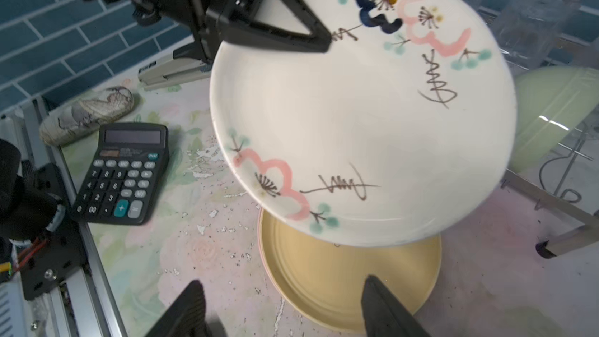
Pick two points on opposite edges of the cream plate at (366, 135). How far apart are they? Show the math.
Physical span ≈ 19.3 cm
Edge pixels: (266, 208), (468, 6)
Apparent span = √((468 - 266)² + (208 - 6)²) = 286 px
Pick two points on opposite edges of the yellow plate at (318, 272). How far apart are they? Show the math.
Physical span ≈ 17.3 cm
Edge pixels: (263, 264), (432, 289)
Apparent span = √((432 - 263)² + (289 - 264)²) = 171 px
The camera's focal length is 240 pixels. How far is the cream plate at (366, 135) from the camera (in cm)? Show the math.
Distance = focal length × physical span / apparent span = 240 × 19.3 / 286 = 16.2 cm
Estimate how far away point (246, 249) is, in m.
0.312
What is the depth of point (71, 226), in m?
0.341
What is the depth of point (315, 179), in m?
0.157
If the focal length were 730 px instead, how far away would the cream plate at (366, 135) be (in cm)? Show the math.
Distance = focal length × physical span / apparent span = 730 × 19.3 / 286 = 49.3 cm
